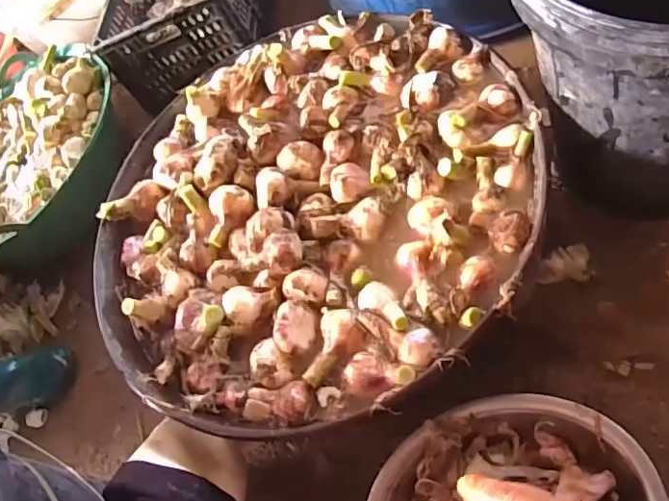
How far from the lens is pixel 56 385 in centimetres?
100.3

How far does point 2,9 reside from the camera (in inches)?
54.14

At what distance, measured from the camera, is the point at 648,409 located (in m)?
0.637

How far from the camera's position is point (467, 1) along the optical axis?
33.76 inches

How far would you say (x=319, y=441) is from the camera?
0.773m

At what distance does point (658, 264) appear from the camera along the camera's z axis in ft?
2.298

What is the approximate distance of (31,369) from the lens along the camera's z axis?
0.956 m

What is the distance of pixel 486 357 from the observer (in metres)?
0.739

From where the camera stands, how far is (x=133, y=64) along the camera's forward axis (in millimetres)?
1122
